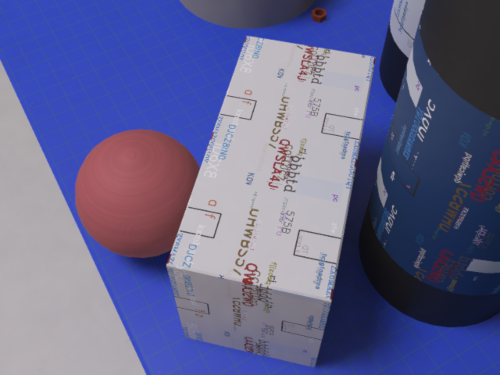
Query: Quick one: the nut at <320, 16> or the box at <273, 201>, which is farther out from the camera?
Result: nut
Query: Which is the closer of the two, the spot at pixel <254, 35> or the spot at pixel <290, 163>?
Result: spot at pixel <290, 163>
Query: Between the spot at pixel <491, 314> and the spot at pixel <289, 221>, what's the distance? (in centimeters) Roughly is fine.
Result: 13
Query: Is the camera closer to the ball at <136, 191> than to the spot at pixel <387, 43>?
Result: Yes
Query: What's the distance from my viewpoint to the spot at pixel <107, 162>? (in centimeters) Roughly is fine.
Result: 30
Query: The spot at pixel <148, 218> — depth? (in centimeters) Roughly is fine.
Result: 30
